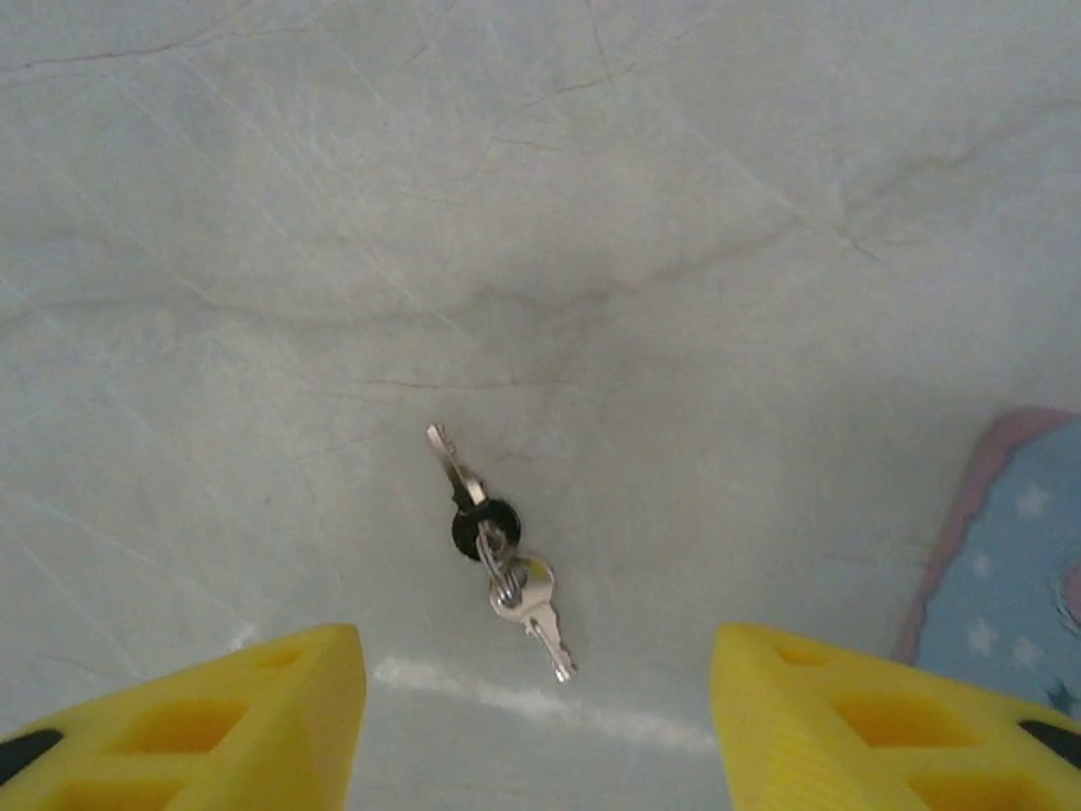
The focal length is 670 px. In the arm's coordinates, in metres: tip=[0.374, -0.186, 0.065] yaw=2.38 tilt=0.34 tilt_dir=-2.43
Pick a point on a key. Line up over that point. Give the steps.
Key: at (534, 612)
Going straight down, the gripper lands at: (527, 553)
Gap right in the image ≈ 0.001 m
Gap up in the image ≈ -0.013 m
Image right, in the arm's axes = (cos(yaw), sin(yaw)) = (cos(2.38), sin(2.38)) = (-0.724, 0.690)
Image up, in the arm's axes = (-sin(yaw), cos(yaw)) = (-0.690, -0.724)
Move = gap right * image right + gap up * image up = 0.001 * (-0.724, 0.690) + (-0.013) * (-0.690, -0.724) = (0.008, 0.010) m
New position = tip + move = (0.374, -0.186) + (0.008, 0.010) = (0.382, -0.176) m
Distance to move = sqrt(0.008^2 + 0.010^2) = 0.013 m
Lined up before moving (within 0.02 m)? 0.013 < 0.02, so yes
